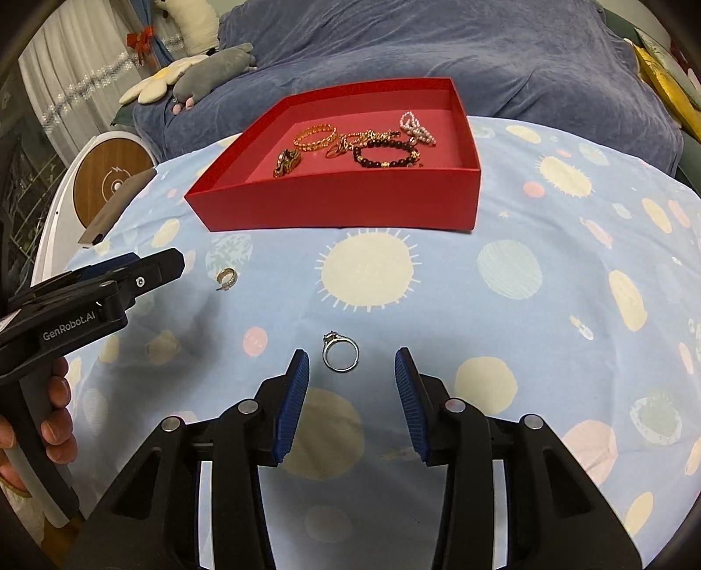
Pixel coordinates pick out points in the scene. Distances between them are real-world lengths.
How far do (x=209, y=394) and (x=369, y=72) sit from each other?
807mm

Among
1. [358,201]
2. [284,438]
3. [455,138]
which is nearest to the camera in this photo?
[284,438]

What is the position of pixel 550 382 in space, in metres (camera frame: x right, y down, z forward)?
(0.107, 0.052, 0.109)

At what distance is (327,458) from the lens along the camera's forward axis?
0.114 m

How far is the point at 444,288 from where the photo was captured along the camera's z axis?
0.156 m

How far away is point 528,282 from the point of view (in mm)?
144

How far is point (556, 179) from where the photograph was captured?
0.621ft

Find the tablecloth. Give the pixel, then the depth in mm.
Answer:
(525, 307), 136 mm

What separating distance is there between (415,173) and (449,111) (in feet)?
0.780

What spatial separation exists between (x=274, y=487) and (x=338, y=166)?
10.60 inches

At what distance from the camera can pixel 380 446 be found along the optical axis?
114 mm

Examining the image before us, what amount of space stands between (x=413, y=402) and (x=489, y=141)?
28.3cm

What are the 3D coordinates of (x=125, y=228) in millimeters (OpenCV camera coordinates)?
(-372, -93, 321)

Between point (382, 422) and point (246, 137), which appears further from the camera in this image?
point (246, 137)

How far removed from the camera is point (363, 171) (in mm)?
152

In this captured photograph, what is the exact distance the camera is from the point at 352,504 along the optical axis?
0.322 feet

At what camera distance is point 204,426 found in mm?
71

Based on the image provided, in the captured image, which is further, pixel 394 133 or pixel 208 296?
pixel 394 133
